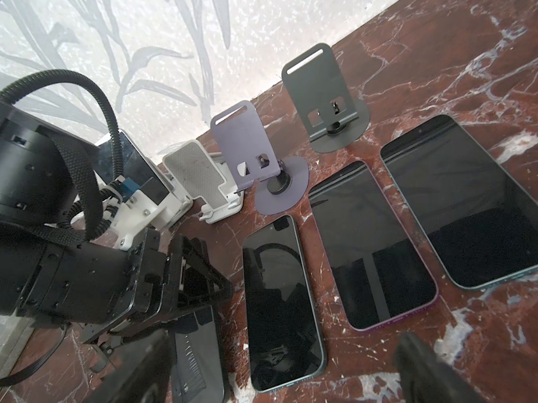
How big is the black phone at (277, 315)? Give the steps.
Real size ≈ 14.7 cm
Edge pixels: (259, 229), (292, 383)
Size in the image = sqrt((292 - 259)^2 + (383 - 229)^2) = 157 px
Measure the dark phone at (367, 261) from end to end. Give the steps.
Real size ≈ 14.5 cm
Edge pixels: (321, 182), (400, 316)
Size in the image = sqrt((400 - 321)^2 + (316 - 182)^2) = 156 px
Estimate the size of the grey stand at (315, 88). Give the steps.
Real size ≈ 11.3 cm
Edge pixels: (296, 57), (349, 143)
Size in the image = sqrt((349 - 296)^2 + (143 - 57)^2) = 101 px
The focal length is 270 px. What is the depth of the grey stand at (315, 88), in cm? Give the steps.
Distance = focal length * real size / size in the image = 270 * 11.3 / 101 = 30.2 cm
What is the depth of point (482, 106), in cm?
25.1
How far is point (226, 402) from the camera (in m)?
0.237
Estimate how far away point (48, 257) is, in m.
0.185
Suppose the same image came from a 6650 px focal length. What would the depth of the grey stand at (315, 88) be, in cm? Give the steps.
Distance = focal length * real size / size in the image = 6650 * 11.3 / 101 = 744.0 cm
